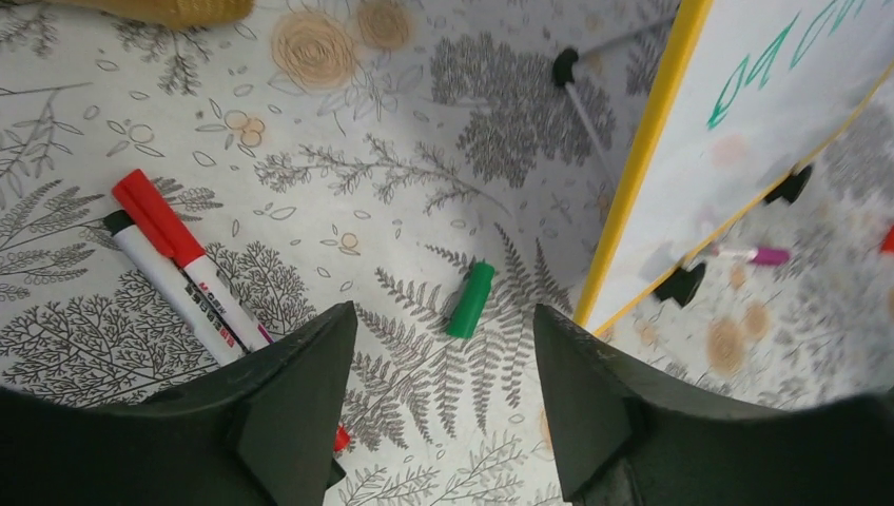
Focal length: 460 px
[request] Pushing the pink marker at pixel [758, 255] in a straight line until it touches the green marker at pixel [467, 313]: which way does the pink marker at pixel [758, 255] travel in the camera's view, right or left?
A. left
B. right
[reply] A. left
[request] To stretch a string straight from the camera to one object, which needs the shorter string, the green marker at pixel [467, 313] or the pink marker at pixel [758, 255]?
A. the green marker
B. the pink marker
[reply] A. the green marker
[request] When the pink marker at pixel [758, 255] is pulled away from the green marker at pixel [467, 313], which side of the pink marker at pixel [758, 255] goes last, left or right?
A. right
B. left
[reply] B. left
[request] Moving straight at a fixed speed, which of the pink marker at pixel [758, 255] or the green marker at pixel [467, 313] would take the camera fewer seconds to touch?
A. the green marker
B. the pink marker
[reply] A. the green marker
